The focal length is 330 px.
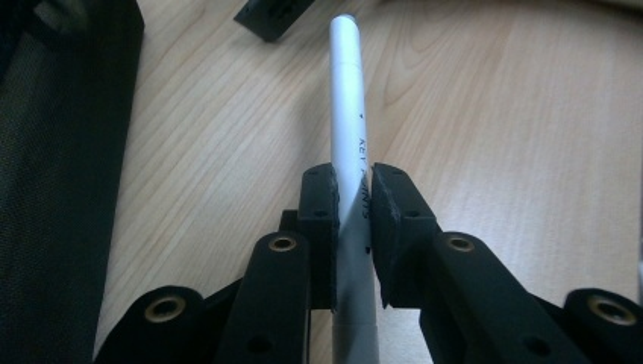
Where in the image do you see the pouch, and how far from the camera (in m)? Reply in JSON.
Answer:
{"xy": [53, 166], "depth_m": 0.101}

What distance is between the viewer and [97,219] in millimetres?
125

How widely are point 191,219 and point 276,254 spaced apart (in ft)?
0.272

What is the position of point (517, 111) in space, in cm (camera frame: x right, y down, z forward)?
(10.5, -3.7, 17.3)

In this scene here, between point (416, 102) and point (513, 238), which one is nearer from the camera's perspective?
point (513, 238)

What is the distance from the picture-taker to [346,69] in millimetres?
138

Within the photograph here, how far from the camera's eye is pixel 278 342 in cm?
4.9

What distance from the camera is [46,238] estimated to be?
97 mm

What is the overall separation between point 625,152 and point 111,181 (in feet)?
0.799

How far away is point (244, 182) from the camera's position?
0.148m

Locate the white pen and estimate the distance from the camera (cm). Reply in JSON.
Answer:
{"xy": [349, 114], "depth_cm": 12.3}

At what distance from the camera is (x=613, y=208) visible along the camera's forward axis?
149mm

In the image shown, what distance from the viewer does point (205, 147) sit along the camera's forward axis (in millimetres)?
156

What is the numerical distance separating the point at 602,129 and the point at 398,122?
0.354 feet

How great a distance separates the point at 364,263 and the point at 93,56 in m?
0.128

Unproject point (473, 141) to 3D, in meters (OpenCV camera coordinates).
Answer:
(0.077, -0.020, 0.163)

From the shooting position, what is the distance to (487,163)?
0.519 feet

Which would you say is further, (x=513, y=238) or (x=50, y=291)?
(x=513, y=238)

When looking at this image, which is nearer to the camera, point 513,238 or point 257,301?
point 257,301
